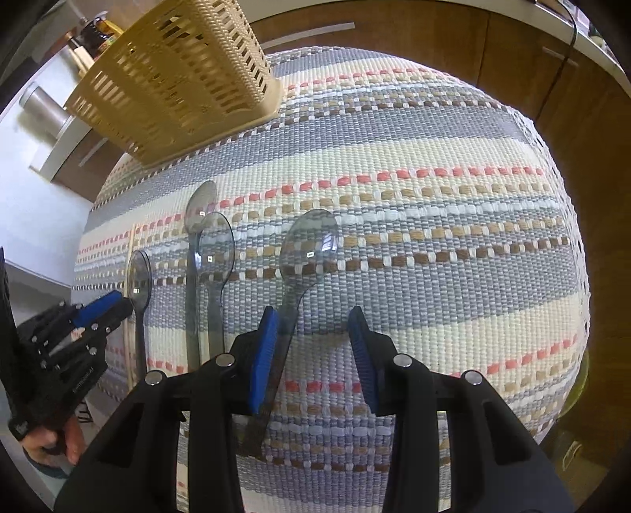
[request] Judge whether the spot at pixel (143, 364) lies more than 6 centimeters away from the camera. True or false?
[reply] true
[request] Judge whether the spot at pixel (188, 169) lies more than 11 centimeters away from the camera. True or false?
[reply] true
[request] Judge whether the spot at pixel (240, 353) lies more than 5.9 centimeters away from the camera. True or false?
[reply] true
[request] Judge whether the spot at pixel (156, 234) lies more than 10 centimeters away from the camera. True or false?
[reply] true
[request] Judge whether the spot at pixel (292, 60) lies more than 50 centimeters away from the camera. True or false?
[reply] false
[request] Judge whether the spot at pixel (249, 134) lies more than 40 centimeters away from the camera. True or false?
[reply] false
